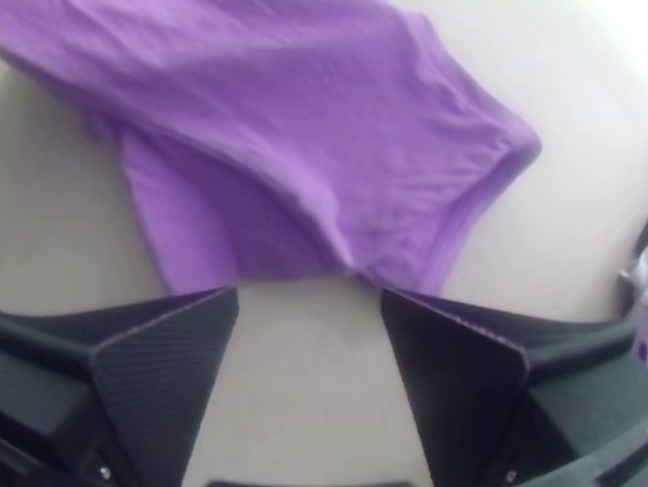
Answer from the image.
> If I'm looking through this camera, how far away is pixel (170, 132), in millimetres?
Approximately 143 millimetres
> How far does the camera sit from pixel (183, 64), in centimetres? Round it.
Approximately 13 centimetres
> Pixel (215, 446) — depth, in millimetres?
Approximately 230 millimetres
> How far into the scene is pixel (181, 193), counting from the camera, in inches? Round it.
Approximately 6 inches
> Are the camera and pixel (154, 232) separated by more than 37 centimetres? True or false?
False
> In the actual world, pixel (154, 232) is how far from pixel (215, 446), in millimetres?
Approximately 190 millimetres
